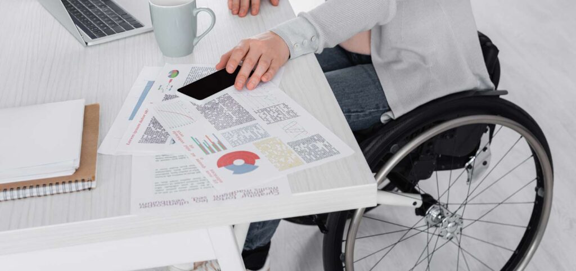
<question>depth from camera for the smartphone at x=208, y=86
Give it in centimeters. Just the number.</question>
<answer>123.6</answer>
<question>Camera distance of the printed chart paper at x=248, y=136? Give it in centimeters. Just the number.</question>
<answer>113.4</answer>
